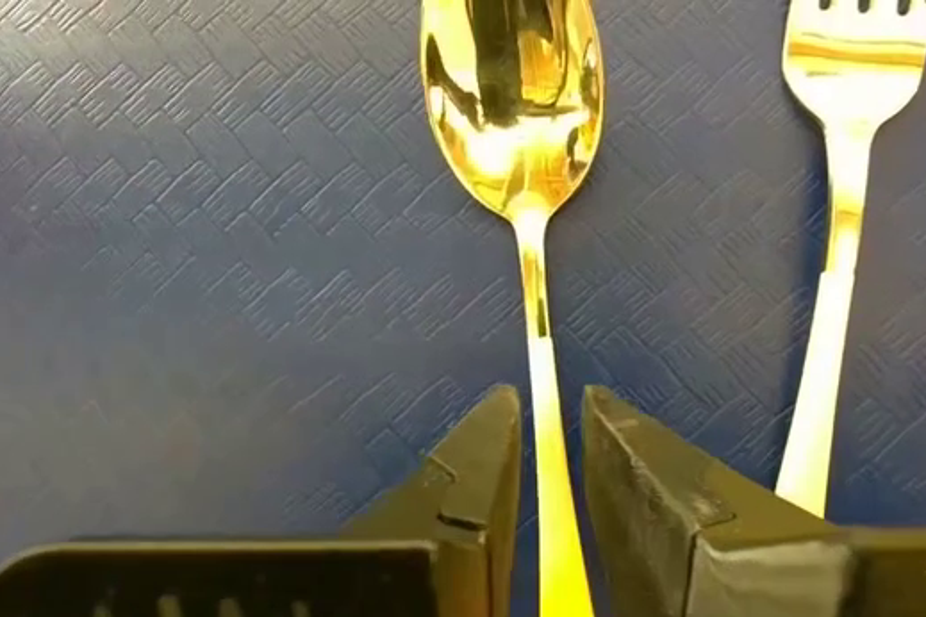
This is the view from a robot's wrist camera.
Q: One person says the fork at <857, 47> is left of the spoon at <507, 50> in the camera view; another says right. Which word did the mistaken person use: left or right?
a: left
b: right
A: a
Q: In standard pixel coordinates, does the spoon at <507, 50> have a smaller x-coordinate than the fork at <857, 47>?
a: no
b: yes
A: b
